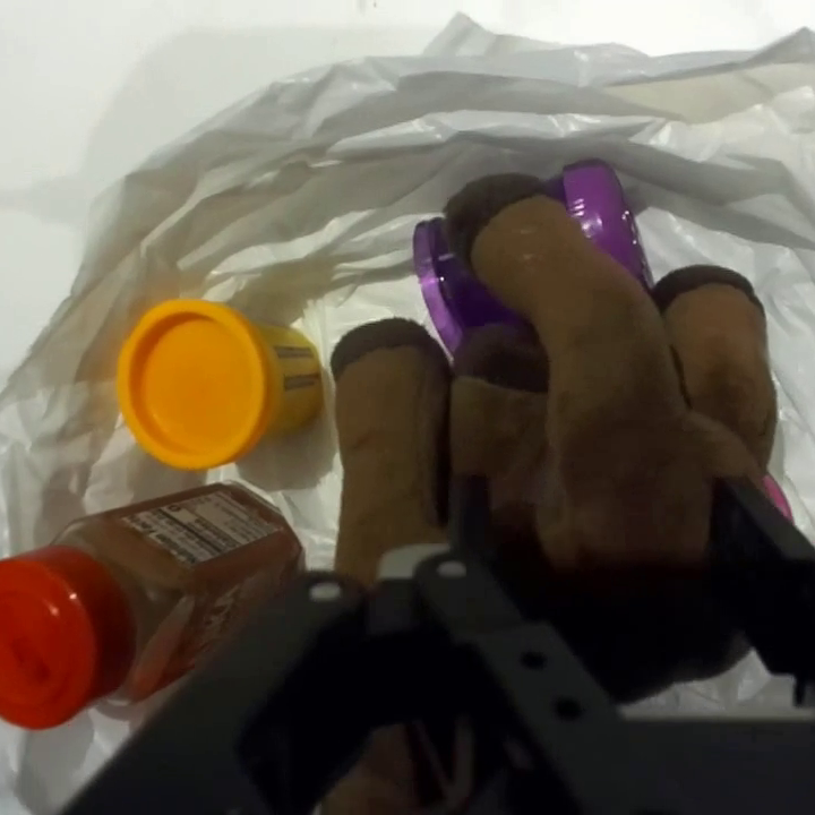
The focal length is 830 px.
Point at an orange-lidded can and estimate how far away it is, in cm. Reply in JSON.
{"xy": [194, 385], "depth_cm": 24.9}
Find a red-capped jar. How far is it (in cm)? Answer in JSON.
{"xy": [187, 595], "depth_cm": 23.0}
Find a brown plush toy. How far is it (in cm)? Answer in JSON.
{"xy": [618, 375], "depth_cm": 16.9}
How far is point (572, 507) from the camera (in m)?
0.163
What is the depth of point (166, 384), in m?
0.252
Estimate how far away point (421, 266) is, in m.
0.237
